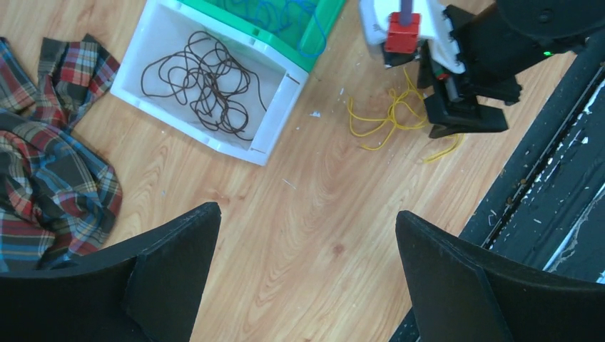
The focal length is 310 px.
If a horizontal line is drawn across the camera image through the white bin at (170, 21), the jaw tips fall below it.
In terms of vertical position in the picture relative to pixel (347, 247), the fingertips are further up.
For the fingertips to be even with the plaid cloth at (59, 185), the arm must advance 0.16 meters.
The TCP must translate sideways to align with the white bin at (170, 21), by 0.16 meters to the left.
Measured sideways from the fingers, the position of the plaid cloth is 0.33 meters to the left.
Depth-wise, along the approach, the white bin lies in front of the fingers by 0.27 meters.
